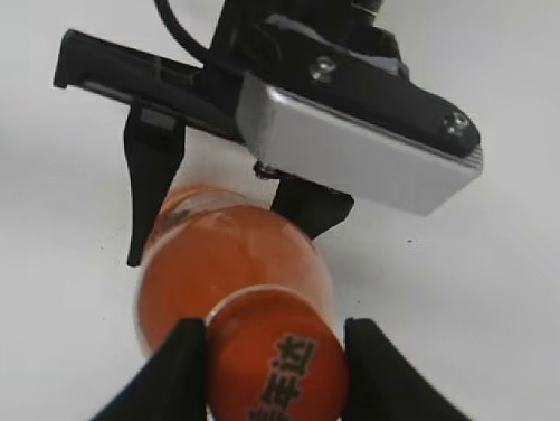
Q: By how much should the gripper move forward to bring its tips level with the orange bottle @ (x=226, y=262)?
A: ~1.1 in
